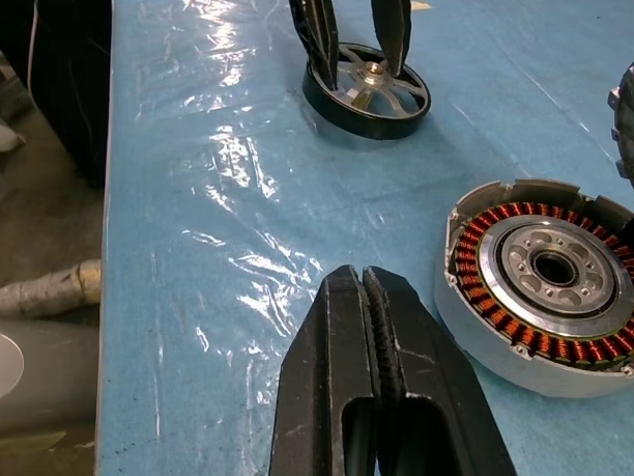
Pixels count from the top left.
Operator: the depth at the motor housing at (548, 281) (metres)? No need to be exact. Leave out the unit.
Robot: 0.16
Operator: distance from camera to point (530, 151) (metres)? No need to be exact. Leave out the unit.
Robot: 0.26
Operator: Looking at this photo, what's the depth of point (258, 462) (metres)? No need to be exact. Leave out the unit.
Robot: 0.15
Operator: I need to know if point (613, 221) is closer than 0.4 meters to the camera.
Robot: yep
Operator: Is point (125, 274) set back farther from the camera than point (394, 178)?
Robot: nope
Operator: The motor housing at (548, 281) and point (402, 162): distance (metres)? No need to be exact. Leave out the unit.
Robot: 0.11
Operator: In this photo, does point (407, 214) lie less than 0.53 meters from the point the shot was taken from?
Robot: yep
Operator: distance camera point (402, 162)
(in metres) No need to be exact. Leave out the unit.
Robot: 0.25
